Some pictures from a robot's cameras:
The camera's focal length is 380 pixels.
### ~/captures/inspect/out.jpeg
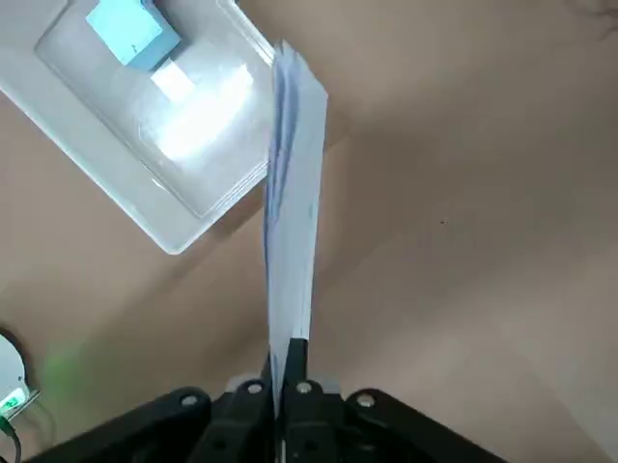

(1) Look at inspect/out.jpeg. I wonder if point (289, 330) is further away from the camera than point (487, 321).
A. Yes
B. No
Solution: B
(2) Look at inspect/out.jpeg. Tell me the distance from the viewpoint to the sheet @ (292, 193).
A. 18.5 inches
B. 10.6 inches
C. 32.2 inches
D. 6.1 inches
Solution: D
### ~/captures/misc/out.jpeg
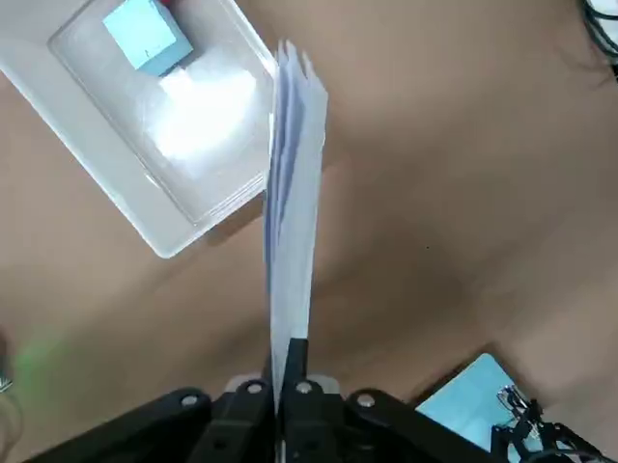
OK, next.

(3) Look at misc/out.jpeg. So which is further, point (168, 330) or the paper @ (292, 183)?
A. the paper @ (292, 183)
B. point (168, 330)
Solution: B
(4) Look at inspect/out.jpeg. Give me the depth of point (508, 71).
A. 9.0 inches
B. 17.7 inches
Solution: B
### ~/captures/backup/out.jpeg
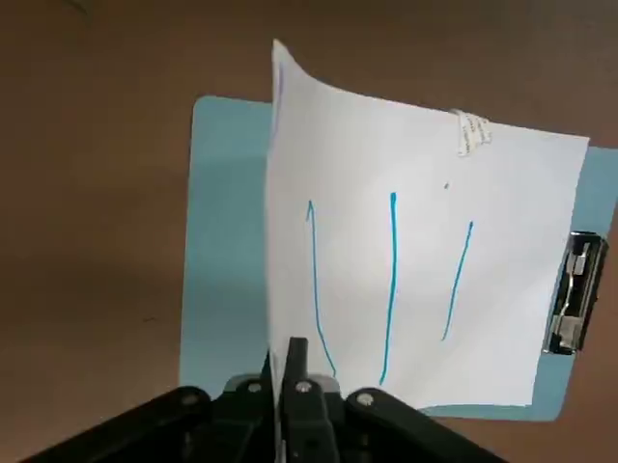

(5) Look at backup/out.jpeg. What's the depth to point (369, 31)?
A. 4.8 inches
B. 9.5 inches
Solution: B
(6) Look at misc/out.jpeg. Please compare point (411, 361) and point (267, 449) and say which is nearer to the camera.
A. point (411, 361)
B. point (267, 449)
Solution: B
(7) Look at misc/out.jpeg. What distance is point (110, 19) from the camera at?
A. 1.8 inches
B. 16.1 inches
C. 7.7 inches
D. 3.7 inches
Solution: B
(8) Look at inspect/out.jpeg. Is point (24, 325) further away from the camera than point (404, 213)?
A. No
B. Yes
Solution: B
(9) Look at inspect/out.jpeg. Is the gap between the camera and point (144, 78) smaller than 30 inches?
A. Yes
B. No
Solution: A
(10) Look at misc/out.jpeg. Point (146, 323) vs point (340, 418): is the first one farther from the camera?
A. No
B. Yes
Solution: B
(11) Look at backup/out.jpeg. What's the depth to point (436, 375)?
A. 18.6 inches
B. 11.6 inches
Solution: B
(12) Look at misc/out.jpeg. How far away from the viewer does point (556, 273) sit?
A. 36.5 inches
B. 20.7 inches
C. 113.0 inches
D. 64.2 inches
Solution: B
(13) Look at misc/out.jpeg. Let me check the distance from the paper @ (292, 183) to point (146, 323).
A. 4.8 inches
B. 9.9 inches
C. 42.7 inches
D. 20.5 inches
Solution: D
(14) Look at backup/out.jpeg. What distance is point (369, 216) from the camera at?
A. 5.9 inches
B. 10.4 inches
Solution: B
